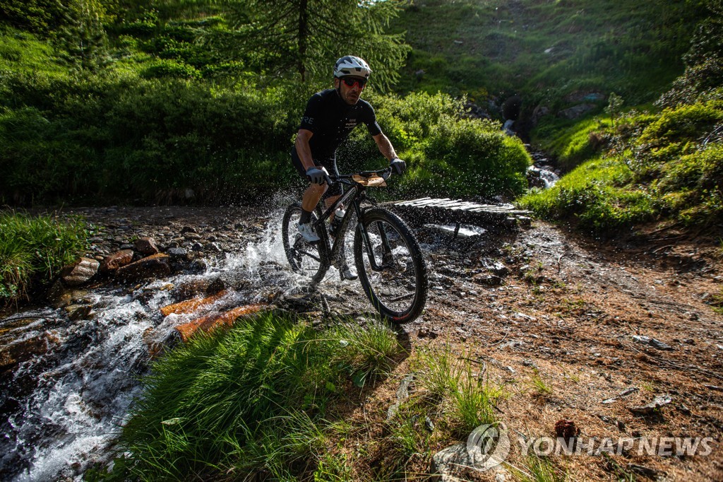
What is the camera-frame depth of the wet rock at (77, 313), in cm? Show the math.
Edge pixels: (65, 311), (92, 308)
Physical size parallel to the image plane ≈ 38.2 cm
Size in the image = √((92 - 65)² + (311 - 308)²) = 27 px
Focal length ≈ 310 px
Depth = focal length × physical size / size in the image = 310 × 38.2 / 27 = 438.6 cm
